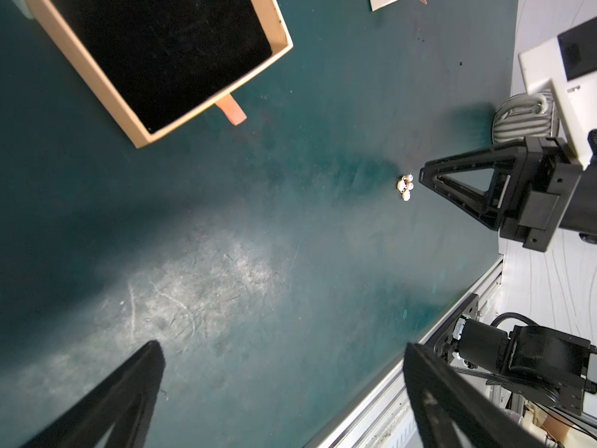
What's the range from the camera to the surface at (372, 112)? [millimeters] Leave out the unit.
229
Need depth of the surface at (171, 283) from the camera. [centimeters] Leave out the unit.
13
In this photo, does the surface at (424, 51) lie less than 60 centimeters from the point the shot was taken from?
yes
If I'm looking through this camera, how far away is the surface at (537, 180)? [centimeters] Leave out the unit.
21
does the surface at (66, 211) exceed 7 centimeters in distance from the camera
yes
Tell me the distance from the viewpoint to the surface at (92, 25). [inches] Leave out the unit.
3
